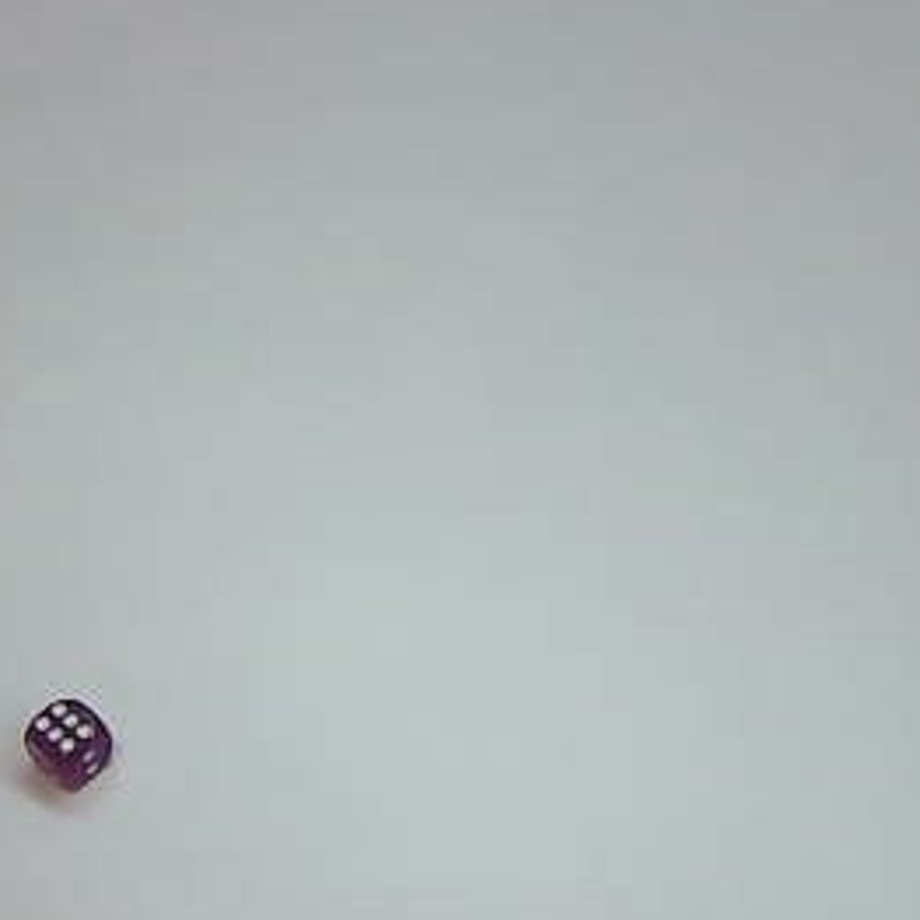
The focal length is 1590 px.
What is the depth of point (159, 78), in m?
0.405
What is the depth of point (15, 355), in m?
0.354
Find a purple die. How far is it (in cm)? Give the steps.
Position in the image: (68, 739)
Edge pixels: (37, 710), (101, 775)
Apparent span = √((101 - 37)² + (775 - 710)²) = 91 px
True span ≈ 1.7 cm
Distance = focal length × true span / apparent span = 1590 × 1.7 / 91 = 29.7 cm
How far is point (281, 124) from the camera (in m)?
0.399
